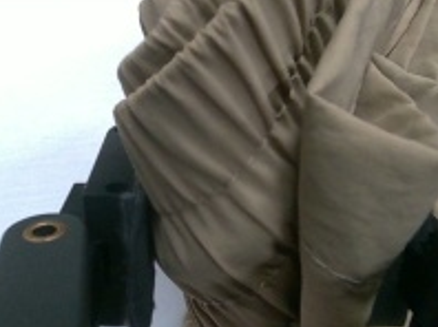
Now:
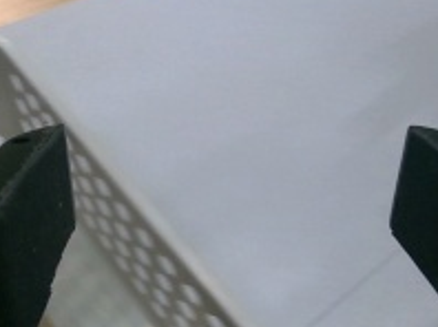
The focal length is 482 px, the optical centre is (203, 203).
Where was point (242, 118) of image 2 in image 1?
out of view
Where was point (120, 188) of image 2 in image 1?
out of view
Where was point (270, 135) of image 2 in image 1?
out of view
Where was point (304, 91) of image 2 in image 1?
hidden
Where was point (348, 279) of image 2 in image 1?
out of view
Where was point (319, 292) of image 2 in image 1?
out of view
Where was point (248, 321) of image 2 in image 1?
out of view
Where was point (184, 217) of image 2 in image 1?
out of view
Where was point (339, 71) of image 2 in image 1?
hidden
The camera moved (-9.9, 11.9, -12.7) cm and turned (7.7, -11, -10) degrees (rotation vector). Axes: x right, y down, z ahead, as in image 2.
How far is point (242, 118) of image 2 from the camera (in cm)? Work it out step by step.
Match in image 1: out of view, so can't triangulate
Estimated depth ≈ 32.7 cm
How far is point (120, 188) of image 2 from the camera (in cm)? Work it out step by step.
Match in image 1: out of view, so can't triangulate
Estimated depth ≈ 19.4 cm
